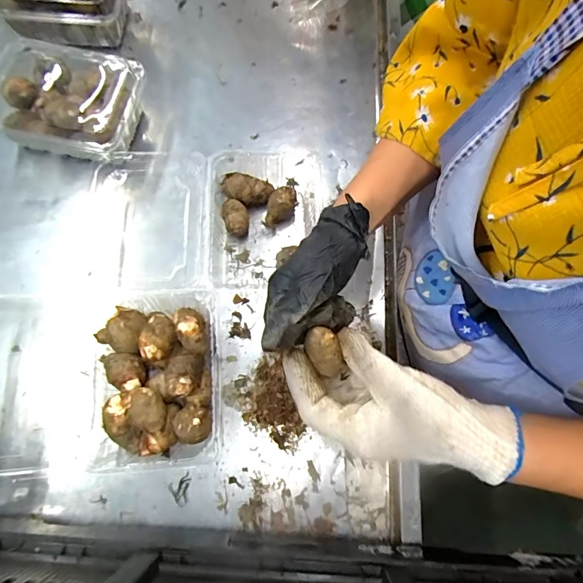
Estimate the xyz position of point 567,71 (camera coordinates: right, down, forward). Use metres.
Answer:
(0.134, -0.107, 0.188)

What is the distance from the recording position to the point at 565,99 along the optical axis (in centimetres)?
19.1

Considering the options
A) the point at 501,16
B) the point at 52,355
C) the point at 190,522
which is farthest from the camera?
the point at 52,355

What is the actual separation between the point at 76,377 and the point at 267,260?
25.5cm

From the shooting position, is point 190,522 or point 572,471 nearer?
point 572,471

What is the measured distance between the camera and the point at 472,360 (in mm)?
331

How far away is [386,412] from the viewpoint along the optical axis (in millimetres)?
260

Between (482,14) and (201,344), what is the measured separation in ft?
1.186

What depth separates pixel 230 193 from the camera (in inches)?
18.72

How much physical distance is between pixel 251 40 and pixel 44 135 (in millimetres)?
327

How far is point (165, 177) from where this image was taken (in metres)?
0.494

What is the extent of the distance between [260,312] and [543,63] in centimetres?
33.8

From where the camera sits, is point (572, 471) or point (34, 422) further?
point (34, 422)

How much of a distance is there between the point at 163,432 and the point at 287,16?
1.999 feet

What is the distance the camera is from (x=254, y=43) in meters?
0.585

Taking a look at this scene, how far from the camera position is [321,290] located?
11.02 inches

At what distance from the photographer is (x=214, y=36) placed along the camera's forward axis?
591 millimetres

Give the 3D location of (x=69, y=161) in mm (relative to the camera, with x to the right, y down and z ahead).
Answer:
(-298, -175, 522)

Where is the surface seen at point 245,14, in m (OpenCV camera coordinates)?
(-0.070, -0.424, 0.595)

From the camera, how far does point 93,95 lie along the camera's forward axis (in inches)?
18.65

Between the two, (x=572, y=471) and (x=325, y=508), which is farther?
(x=325, y=508)

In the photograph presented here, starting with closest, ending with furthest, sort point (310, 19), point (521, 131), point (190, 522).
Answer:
point (521, 131) → point (190, 522) → point (310, 19)

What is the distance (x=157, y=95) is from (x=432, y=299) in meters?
0.473
